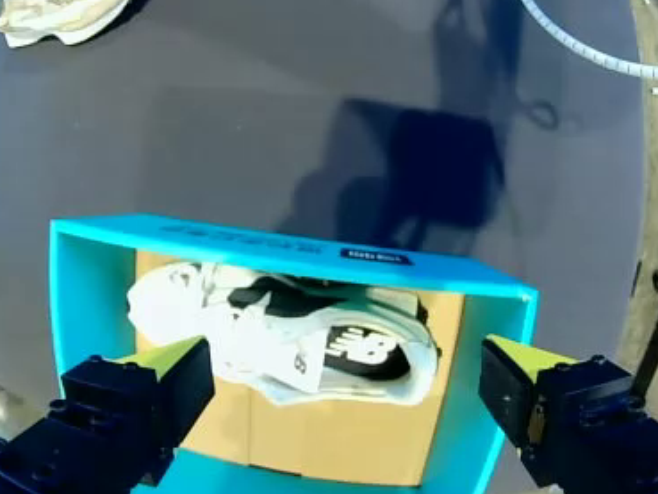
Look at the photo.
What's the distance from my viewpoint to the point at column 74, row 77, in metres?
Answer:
0.371 m
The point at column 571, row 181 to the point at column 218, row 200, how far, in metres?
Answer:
0.385 m
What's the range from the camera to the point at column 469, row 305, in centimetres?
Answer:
35.8 cm
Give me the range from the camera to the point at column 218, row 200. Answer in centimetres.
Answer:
37.6 cm
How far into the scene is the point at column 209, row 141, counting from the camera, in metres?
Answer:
0.370 m
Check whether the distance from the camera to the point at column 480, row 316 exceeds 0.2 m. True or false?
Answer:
True
